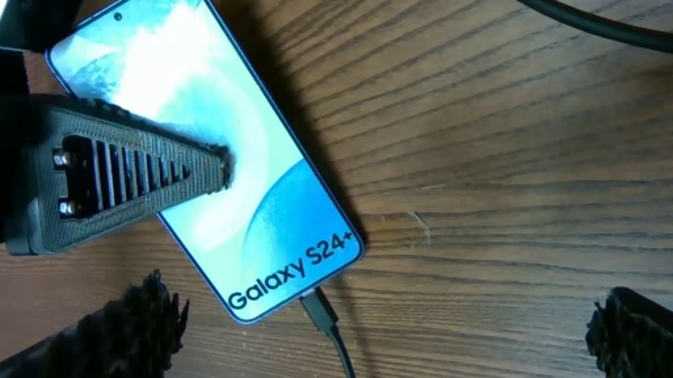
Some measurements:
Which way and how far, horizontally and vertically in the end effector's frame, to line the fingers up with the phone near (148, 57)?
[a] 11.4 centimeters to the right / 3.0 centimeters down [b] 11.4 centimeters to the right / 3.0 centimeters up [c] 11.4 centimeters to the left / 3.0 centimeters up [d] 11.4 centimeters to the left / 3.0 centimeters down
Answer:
c
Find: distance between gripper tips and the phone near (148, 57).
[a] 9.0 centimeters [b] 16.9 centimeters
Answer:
b
